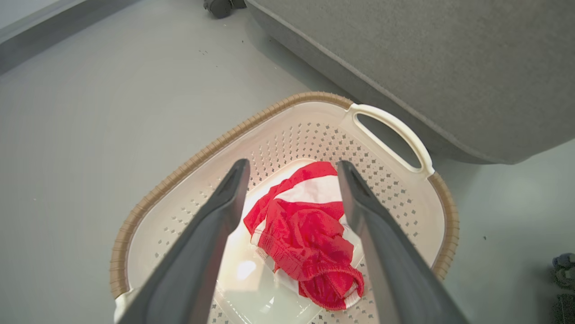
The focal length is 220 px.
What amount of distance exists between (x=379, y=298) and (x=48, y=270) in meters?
0.457

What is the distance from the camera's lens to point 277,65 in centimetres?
47.5

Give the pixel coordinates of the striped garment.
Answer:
(310, 229)

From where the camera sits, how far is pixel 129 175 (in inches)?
14.04

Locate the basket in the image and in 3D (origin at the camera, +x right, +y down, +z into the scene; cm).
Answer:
(179, 173), at (-10.4, 1.7, 21.1)

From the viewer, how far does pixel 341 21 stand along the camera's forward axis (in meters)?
0.286

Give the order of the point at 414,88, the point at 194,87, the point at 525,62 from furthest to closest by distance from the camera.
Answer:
the point at 194,87 > the point at 414,88 > the point at 525,62

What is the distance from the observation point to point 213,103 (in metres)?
0.424

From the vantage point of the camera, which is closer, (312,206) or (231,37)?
(312,206)

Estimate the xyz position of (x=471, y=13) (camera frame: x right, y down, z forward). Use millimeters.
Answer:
(172, -132, 195)

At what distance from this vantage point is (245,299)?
0.966ft

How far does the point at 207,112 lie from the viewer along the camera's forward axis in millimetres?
415

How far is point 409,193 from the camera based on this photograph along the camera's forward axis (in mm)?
260

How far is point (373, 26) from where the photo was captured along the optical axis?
26.3 centimetres

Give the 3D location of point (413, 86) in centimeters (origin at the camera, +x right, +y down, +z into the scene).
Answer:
(16.2, -8.9, 27.9)

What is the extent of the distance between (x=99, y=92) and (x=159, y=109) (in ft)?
0.430

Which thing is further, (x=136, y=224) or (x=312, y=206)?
(x=312, y=206)

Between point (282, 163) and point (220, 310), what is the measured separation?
21.3cm

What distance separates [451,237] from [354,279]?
0.123 m
